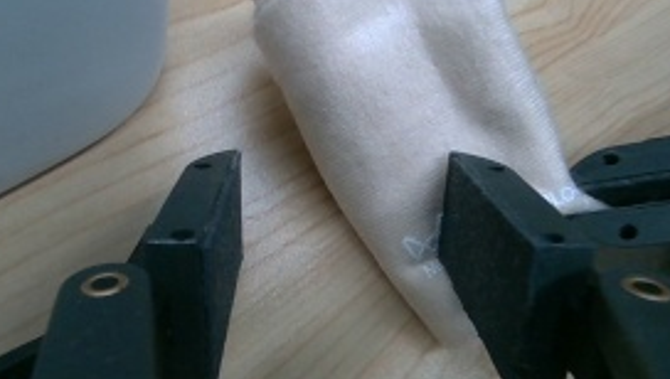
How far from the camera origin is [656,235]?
101 millimetres

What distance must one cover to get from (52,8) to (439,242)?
2.96 inches

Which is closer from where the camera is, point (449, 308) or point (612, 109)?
point (449, 308)

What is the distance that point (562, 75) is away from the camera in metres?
0.158

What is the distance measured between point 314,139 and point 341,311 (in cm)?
3.7

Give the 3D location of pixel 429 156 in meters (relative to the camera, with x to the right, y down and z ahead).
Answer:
(0.018, -0.007, 0.107)

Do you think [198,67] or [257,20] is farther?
[198,67]

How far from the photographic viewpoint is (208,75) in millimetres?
134

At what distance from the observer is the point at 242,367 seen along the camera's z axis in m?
0.107

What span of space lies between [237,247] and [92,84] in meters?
0.042

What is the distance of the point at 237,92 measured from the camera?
0.438 feet

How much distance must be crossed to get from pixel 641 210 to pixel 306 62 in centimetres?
6.9

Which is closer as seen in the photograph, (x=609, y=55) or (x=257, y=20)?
(x=257, y=20)

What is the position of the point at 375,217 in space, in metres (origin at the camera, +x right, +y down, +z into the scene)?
(0.008, 0.006, 0.109)

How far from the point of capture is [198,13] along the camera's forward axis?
14.1 centimetres

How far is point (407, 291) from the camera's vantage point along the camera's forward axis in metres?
0.111

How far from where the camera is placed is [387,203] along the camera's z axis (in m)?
0.106

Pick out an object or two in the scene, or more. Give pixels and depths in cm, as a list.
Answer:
- cloth (392,72): 10.4 cm
